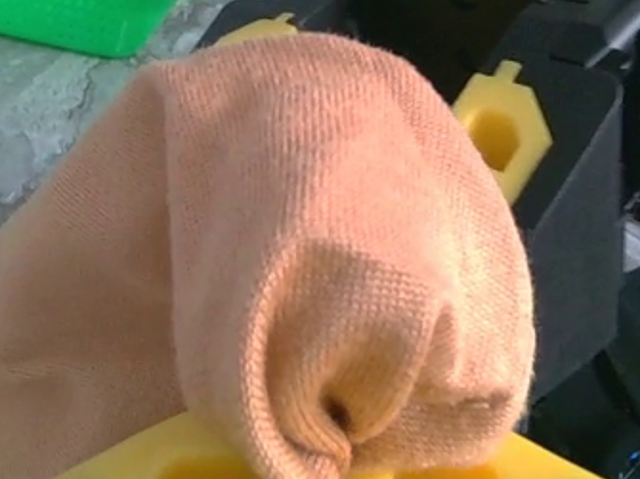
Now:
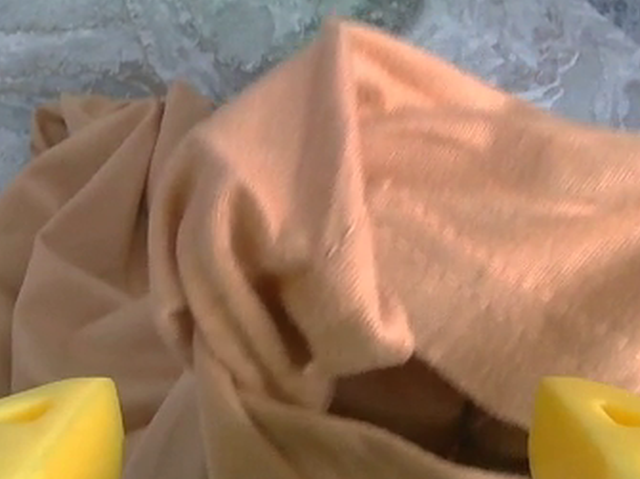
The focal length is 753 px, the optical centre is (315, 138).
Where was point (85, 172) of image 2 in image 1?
out of view
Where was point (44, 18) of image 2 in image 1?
out of view
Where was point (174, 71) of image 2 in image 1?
out of view
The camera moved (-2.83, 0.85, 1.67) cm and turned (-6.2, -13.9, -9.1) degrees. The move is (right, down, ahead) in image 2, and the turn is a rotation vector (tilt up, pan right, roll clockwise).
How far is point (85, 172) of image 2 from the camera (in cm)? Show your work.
In image 1: out of view, so can't triangulate
Depth ≈ 29.7 cm
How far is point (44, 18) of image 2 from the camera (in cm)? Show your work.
In image 1: out of view, so can't triangulate
Depth ≈ 41.2 cm
